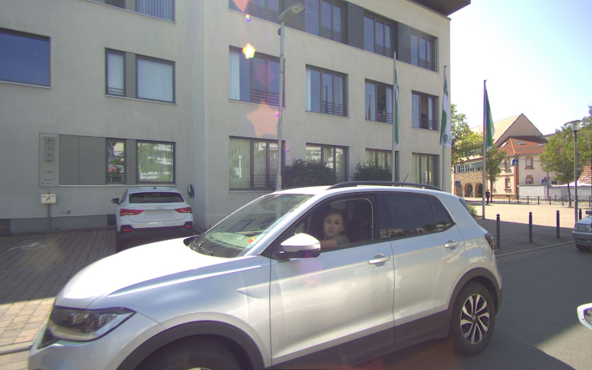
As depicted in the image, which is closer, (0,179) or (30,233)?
(30,233)

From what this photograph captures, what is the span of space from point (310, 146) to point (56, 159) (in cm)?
956

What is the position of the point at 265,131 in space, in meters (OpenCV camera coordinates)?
(-1.28, -2.09, 11.96)

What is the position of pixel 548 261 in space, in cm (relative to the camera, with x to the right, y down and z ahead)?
(535, 153, 650)

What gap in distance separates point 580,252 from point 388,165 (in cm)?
750

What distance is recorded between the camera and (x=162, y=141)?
42.1ft

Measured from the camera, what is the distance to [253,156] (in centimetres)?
1222

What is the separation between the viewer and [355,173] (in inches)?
503

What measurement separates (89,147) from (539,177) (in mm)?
54060

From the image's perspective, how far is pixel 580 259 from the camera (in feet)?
21.7

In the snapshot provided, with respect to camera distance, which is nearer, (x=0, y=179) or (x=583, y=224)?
(x=583, y=224)

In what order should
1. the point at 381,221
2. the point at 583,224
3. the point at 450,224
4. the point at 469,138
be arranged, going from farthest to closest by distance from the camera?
the point at 469,138
the point at 583,224
the point at 450,224
the point at 381,221

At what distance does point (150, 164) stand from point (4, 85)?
4.96 metres

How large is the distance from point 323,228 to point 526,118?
233 feet

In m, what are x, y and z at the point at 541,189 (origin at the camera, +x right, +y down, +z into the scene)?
(35.97, 0.30, 44.84)

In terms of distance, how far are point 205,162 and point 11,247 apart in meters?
5.47

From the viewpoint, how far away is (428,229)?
268cm

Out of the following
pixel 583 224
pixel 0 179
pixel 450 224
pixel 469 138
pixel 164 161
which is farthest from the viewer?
pixel 469 138

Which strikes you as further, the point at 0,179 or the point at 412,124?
the point at 412,124

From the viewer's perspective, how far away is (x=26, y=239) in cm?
860

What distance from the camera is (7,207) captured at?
10.0 m

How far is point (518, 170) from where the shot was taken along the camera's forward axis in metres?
50.6

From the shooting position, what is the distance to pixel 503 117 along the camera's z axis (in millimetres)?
60909
